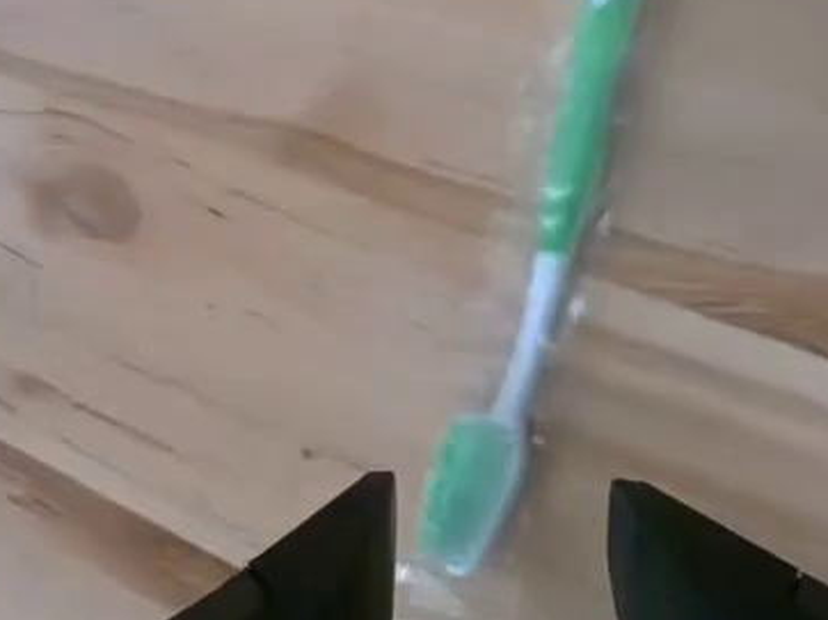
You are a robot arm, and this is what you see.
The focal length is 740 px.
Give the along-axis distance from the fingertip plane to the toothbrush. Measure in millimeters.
39 mm ahead.
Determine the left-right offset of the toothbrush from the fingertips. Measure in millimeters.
Around 6 mm to the left.
